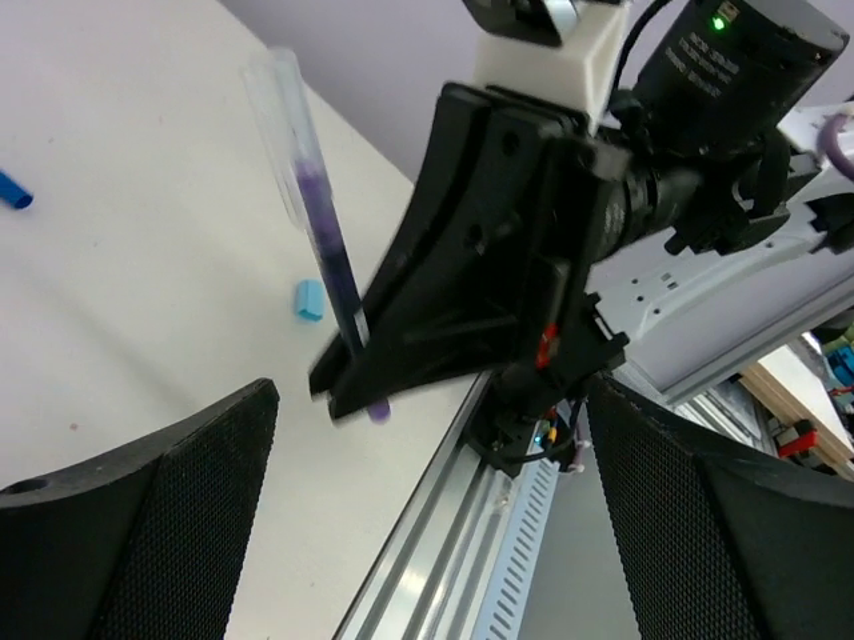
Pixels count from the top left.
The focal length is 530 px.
fingers to the small translucent pen cap @ 286,130 forward along the approach axis: 0.045 m
sideways alignment to the small translucent pen cap @ 286,130: 0.037 m to the left
